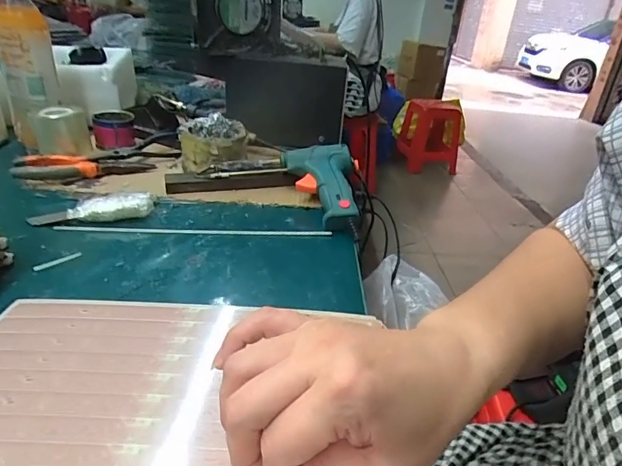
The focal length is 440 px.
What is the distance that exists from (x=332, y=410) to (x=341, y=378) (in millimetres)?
13

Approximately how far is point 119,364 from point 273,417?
0.496 feet

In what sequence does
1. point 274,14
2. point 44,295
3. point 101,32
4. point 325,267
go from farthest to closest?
point 101,32, point 274,14, point 325,267, point 44,295

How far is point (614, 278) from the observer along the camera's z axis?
0.211 metres

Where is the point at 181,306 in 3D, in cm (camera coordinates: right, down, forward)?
(-10.2, 5.8, 35.8)

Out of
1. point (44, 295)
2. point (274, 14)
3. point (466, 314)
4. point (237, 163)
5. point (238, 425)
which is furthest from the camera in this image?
point (274, 14)

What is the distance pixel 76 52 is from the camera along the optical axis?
71.8 cm

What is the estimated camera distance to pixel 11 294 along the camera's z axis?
14.87 inches

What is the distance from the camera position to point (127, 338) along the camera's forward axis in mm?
326

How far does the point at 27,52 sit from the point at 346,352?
0.630m

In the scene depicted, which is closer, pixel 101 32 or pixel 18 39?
pixel 18 39

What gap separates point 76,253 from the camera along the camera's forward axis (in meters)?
0.437

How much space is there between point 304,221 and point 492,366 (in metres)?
0.322

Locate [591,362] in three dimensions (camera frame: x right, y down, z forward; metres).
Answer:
(0.134, 0.062, 0.202)

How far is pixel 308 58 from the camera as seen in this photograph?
71.0 centimetres

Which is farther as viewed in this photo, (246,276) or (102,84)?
(102,84)

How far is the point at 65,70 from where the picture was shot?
70.0 centimetres

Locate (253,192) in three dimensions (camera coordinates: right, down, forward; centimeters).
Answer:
(-7.3, -5.1, 57.4)

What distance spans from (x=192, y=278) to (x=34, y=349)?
0.424 ft

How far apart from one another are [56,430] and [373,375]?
0.190 metres

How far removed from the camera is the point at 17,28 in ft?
1.954

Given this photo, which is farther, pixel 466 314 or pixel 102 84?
pixel 102 84

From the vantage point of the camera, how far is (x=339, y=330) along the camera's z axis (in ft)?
0.701
